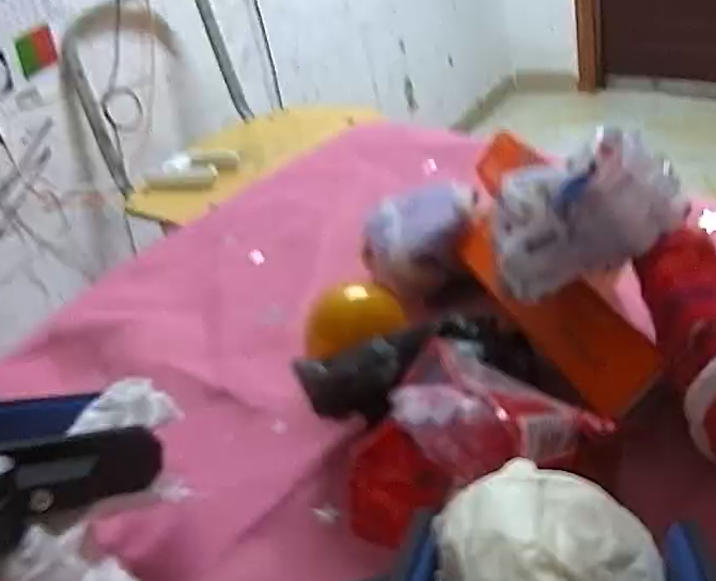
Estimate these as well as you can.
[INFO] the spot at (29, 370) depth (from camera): 29.8 centimeters
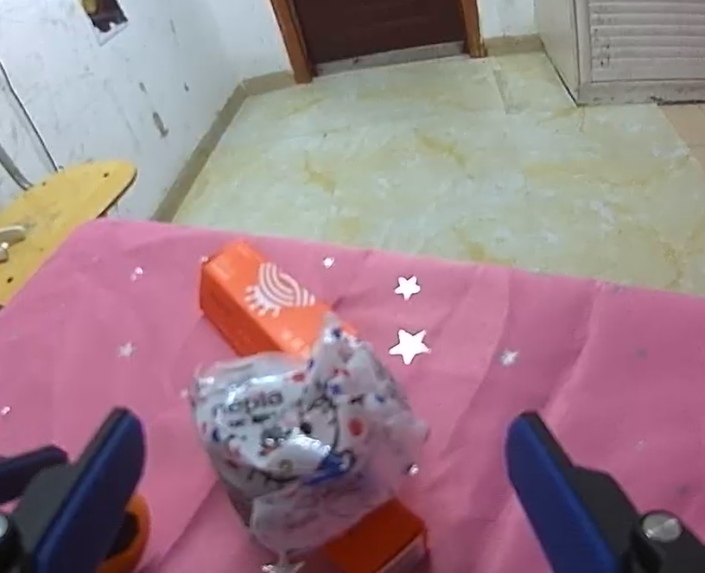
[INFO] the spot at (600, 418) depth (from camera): 16.2 centimeters
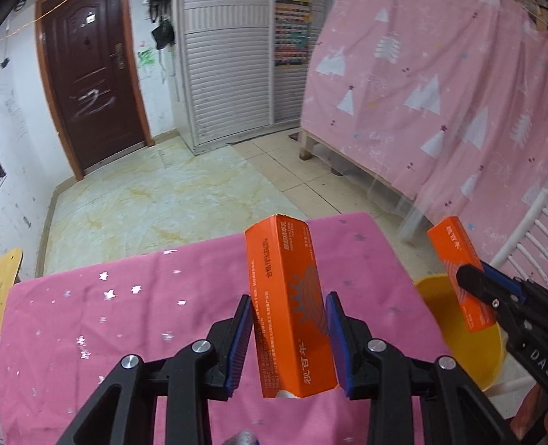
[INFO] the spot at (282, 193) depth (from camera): 153.0 centimeters
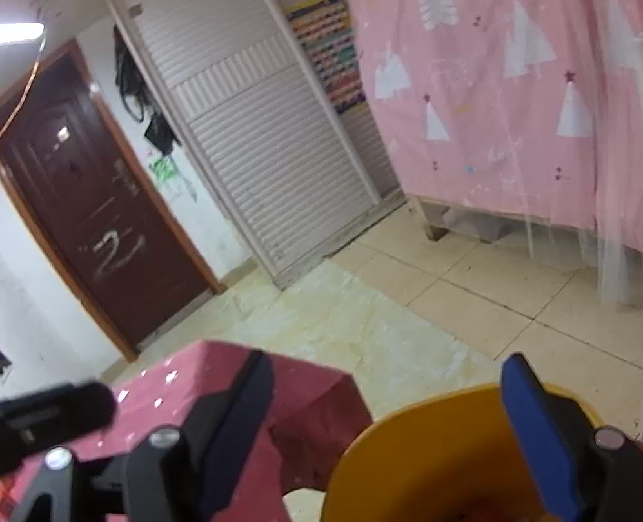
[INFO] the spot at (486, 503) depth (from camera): 33.4 centimeters
